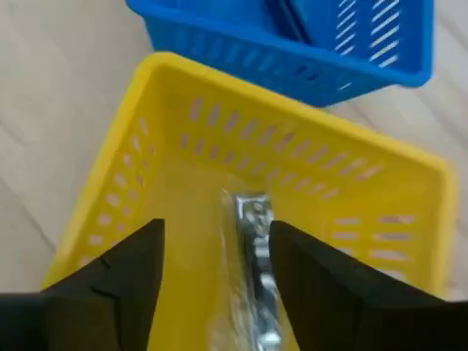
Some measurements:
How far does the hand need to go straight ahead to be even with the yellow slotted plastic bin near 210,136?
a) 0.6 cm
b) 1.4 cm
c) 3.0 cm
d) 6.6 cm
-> c) 3.0 cm
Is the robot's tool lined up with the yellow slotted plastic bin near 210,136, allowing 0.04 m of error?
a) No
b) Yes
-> b) Yes
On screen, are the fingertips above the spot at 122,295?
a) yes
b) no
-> a) yes
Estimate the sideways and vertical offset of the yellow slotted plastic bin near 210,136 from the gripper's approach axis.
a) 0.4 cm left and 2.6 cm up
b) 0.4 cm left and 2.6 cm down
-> a) 0.4 cm left and 2.6 cm up
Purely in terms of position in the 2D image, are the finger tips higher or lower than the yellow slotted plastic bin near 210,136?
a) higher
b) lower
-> b) lower
